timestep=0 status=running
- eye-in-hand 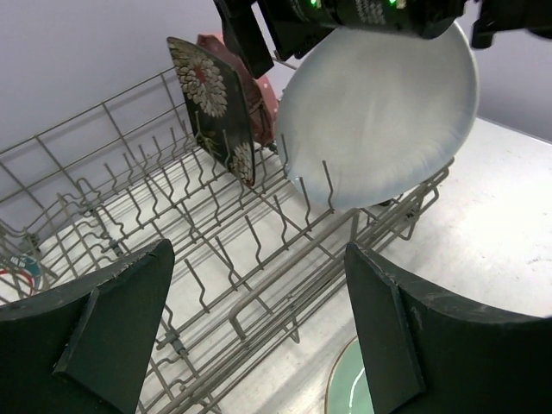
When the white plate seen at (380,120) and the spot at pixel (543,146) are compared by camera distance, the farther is the spot at pixel (543,146).
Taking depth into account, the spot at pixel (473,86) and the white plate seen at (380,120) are 116 mm apart.
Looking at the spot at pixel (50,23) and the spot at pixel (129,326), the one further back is the spot at pixel (50,23).
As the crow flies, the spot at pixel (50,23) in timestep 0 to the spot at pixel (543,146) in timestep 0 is 769 mm.
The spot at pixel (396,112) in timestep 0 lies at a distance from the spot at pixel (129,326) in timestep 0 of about 344 mm.
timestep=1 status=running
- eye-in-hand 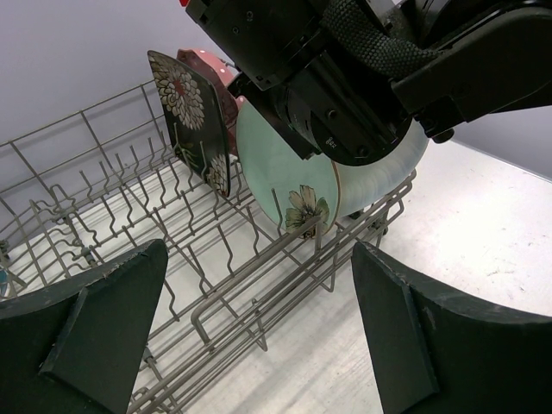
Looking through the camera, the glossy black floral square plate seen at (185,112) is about 539 mm away.
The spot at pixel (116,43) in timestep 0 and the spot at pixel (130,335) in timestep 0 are 527 mm apart.
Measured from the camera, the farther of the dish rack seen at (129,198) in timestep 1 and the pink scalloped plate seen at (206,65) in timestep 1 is the dish rack.
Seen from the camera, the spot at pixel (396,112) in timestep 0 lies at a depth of 362 mm.
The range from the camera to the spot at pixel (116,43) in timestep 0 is 505 mm.
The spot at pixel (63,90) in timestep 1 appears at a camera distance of 511 mm.
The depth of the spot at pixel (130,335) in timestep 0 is 107 mm.
